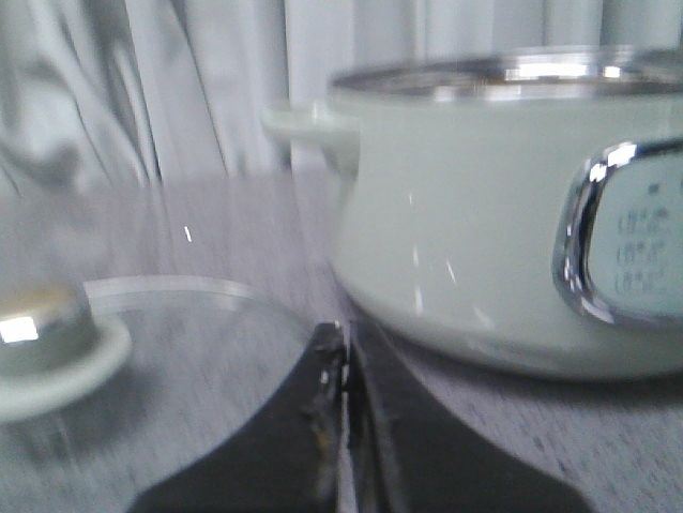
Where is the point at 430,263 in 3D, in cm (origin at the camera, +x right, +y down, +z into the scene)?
(4.0, 0.3, 23.6)

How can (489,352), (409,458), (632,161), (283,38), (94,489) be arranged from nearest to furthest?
1. (409,458)
2. (632,161)
3. (94,489)
4. (489,352)
5. (283,38)

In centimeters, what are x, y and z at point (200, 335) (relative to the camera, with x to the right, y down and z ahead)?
(-8.3, 4.7, 31.6)

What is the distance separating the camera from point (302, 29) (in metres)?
0.60

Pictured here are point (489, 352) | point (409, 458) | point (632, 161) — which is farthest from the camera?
point (489, 352)

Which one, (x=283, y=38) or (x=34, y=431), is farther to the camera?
(x=283, y=38)

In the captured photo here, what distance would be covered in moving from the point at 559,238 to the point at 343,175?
107mm

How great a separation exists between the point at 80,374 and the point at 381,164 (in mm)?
156

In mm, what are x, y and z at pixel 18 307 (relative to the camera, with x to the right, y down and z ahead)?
(-137, 22, 228)

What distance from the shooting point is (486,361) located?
0.25 m

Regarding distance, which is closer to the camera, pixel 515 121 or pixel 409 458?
pixel 409 458

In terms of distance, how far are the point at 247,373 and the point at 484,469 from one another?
0.23 metres

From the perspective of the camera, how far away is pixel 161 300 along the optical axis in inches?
14.17

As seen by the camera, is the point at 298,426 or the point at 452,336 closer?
the point at 298,426

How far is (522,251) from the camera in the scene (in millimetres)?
211

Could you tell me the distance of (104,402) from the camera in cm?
26.4

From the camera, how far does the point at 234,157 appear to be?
26.23 inches

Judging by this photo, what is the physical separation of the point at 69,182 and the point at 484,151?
579mm

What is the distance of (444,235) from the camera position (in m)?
0.23

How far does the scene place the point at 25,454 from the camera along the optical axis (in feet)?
0.76

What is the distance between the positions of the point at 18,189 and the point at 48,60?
154mm

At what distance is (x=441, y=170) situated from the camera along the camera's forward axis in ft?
0.71

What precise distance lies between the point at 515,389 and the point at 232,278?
215 millimetres
